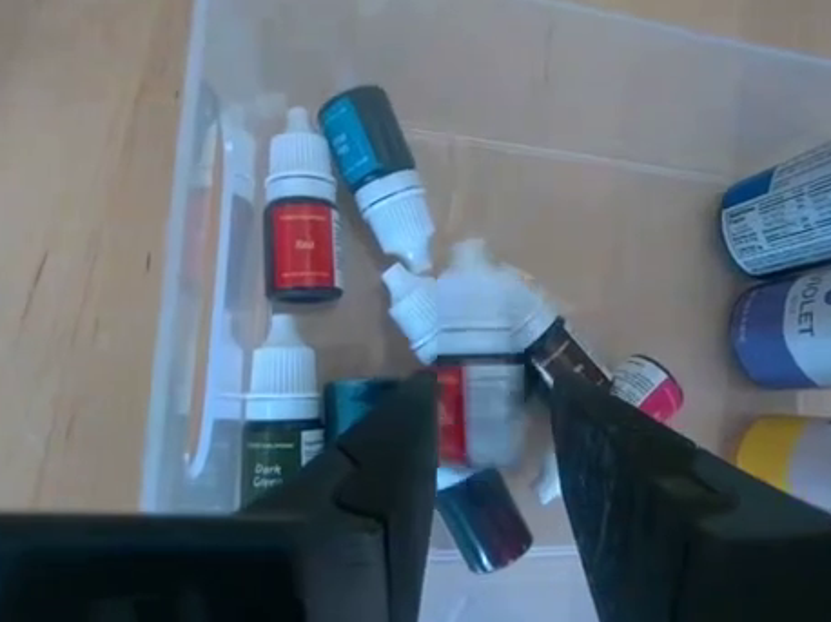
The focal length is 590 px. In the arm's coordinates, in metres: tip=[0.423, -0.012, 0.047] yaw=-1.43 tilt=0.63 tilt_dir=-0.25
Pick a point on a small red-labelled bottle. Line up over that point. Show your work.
Small red-labelled bottle: at (302, 214)
Spot straight below the gripper: (444, 424)
Offset right in the image: about -0.036 m
Offset up in the image: about 0.048 m
Image right, in the arm's axes = (cos(yaw), sin(yaw)) = (cos(-1.43), sin(-1.43)) = (0.140, -0.990)
Image up, in the arm's axes = (-sin(yaw), cos(yaw)) = (0.990, 0.140)
Move = offset right * image right + offset up * image up = -0.036 * (0.140, -0.990) + 0.048 * (0.990, 0.140) = (0.042, 0.042) m
New position = tip + move = (0.423, -0.012) + (0.042, 0.042) = (0.465, 0.030) m
Length of the move = sqrt(0.042^2 + 0.042^2) = 0.059 m
Lined up before the move (within 0.02 m)? 0.059 >= 0.02, so no
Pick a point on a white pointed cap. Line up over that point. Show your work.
White pointed cap: at (282, 390)
Spot straight below the gripper: (444, 424)
Offset right in the image: about -0.038 m
Offset up in the image: about 0.007 m
Image right, in the arm's axes = (cos(yaw), sin(yaw)) = (cos(-1.43), sin(-1.43)) = (0.140, -0.990)
Image up, in the arm's axes = (-sin(yaw), cos(yaw)) = (0.990, 0.140)
Move = offset right * image right + offset up * image up = -0.038 * (0.140, -0.990) + 0.007 * (0.990, 0.140) = (0.002, 0.039) m
New position = tip + move = (0.423, -0.012) + (0.002, 0.039) = (0.425, 0.027) m
Length of the move = sqrt(0.002^2 + 0.039^2) = 0.039 m
Lined up before the move (within 0.02 m)? 0.039 >= 0.02, so no
